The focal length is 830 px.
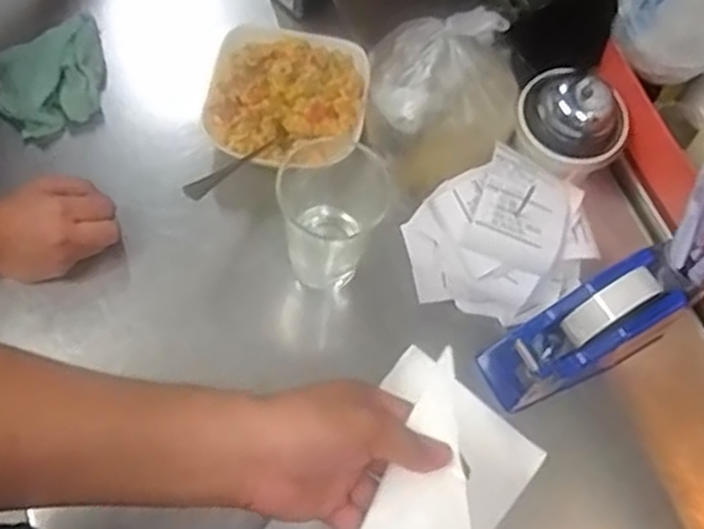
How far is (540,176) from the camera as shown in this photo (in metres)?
0.72

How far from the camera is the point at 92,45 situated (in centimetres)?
78.9

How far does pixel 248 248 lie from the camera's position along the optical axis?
0.75m

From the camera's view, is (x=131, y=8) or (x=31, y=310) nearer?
(x=31, y=310)

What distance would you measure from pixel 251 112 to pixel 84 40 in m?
0.18

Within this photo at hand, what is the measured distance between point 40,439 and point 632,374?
516 mm

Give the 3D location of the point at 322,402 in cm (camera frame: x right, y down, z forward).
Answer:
(-1.8, 7.8, 47.7)

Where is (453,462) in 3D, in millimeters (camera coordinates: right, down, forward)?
(62, 122, 522)

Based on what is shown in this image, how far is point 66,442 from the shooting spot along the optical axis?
0.41m

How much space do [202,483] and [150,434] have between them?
0.04 meters

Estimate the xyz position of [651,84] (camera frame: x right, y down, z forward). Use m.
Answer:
(0.270, -0.163, 0.751)

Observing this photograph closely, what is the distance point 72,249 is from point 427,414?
346 mm

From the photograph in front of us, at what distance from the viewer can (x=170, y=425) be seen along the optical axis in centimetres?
43.6

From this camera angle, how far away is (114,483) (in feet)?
1.42

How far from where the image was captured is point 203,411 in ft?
1.46

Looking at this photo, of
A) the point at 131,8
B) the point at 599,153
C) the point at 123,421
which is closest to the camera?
the point at 123,421

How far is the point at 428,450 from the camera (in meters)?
0.51

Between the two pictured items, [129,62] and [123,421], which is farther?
[129,62]

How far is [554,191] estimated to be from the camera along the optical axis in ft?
2.36

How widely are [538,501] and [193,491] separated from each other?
355 millimetres

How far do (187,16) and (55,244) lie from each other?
35.0 cm

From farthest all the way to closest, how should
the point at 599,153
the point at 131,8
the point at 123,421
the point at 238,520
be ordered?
the point at 131,8 → the point at 599,153 → the point at 238,520 → the point at 123,421
